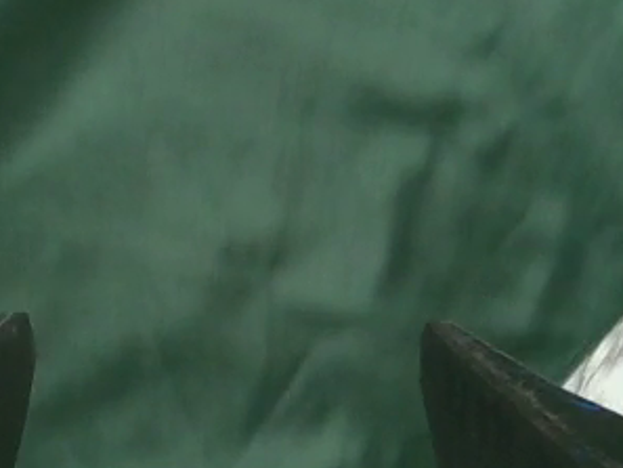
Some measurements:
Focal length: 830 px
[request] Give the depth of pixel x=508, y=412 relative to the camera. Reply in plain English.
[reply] It's 10.5 cm away.
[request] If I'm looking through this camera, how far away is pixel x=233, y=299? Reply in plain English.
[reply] That's 23.5 cm.
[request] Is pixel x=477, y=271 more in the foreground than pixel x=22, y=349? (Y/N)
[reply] N
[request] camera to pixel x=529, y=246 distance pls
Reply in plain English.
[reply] Pixel x=529, y=246 sits about 28.8 cm away.
